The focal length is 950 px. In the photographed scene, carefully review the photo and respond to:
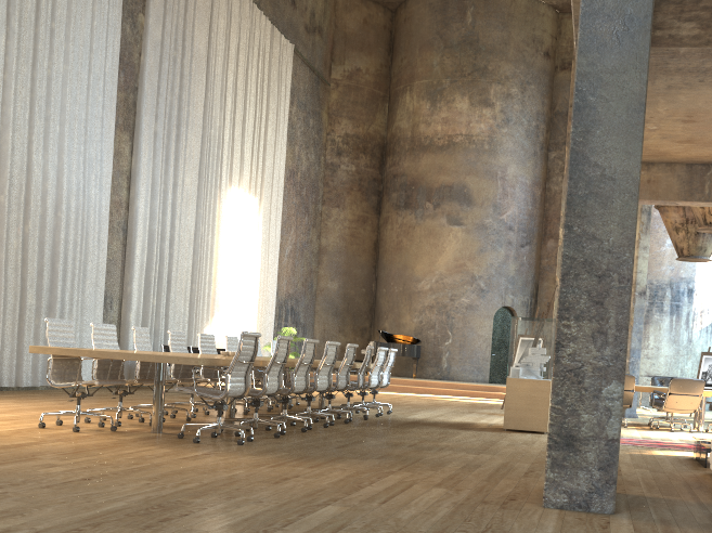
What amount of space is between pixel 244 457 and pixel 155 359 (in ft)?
4.28

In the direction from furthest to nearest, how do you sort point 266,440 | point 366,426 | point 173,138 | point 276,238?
point 276,238
point 173,138
point 366,426
point 266,440

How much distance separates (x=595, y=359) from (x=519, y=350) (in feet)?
148

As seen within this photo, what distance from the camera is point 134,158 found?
57.7 ft

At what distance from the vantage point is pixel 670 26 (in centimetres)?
665

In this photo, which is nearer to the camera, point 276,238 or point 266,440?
point 266,440

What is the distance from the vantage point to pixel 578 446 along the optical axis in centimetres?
581

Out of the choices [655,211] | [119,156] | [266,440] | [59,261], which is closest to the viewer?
[266,440]

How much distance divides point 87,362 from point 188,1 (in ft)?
24.7

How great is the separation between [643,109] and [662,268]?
21.2 meters

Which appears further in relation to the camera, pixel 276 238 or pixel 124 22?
pixel 276 238

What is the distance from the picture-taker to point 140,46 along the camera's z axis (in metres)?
17.8

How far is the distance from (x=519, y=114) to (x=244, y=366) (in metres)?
20.9

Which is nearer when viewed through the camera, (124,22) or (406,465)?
(406,465)

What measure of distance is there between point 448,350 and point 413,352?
4.94 ft

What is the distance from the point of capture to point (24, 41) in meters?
14.2

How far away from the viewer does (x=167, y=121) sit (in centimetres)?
1867

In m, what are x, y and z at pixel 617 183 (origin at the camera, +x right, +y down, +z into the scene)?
(1.62, -0.51, 5.94)

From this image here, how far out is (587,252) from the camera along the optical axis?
593cm

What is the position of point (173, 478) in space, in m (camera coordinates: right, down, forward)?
(-1.18, 1.37, 6.10)

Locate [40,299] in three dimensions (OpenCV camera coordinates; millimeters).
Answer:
(-4710, 516, 14545)

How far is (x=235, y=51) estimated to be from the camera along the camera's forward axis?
853 inches

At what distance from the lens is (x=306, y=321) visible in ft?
91.3
